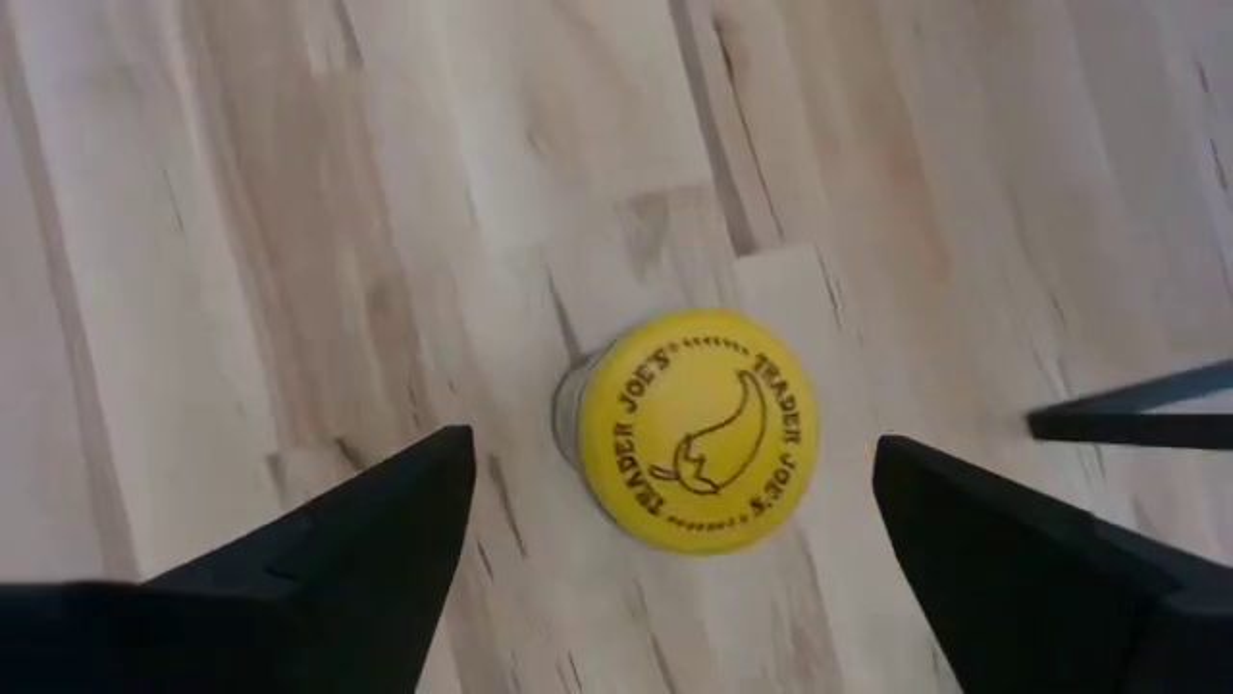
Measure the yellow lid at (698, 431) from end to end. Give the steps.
Real span ≈ 4.7 cm
Edge pixels: (698, 311), (698, 552)
Span in the image = 552 - 311 = 241 px
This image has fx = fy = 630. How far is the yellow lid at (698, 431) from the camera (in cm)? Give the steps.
Depth = focal length * real span / span in the image = 630 * 4.7 / 241 = 12.3 cm
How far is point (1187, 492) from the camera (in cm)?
26.6
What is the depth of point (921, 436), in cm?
24.7
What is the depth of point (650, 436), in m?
0.119
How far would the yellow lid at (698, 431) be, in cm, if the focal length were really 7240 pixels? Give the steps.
Depth = focal length * real span / span in the image = 7240 * 4.7 / 241 = 141.2 cm
